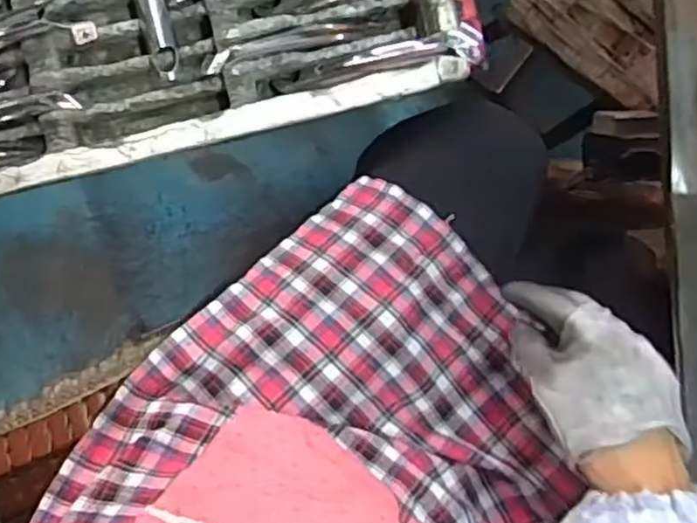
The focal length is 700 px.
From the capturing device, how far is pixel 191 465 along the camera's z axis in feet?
1.522

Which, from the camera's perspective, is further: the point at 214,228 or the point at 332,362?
the point at 214,228

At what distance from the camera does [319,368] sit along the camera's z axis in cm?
52.0

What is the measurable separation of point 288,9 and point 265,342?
293 millimetres

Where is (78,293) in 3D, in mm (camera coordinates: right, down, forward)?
(-467, 55, 1172)

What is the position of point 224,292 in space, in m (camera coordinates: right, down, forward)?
(-0.097, 0.022, 0.536)

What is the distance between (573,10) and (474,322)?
1.587ft

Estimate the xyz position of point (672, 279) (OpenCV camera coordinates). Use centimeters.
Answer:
(20.8, 0.7, 51.1)

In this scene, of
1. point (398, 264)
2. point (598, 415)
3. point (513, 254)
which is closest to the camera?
point (598, 415)

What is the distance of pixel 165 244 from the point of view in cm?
117.2

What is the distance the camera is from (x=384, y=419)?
20.97 inches

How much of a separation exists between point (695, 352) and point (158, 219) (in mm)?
868

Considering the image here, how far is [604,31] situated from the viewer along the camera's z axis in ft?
2.796

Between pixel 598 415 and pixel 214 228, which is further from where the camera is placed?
pixel 214 228

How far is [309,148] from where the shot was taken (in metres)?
1.178

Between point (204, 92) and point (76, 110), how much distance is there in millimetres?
116

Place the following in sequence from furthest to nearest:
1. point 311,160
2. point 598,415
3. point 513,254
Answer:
point 311,160
point 513,254
point 598,415

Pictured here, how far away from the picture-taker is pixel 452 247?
566 mm

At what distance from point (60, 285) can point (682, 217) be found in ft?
3.226

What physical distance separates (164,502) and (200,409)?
6.9cm

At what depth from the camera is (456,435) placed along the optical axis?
0.547 meters

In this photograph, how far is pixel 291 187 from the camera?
3.895 feet
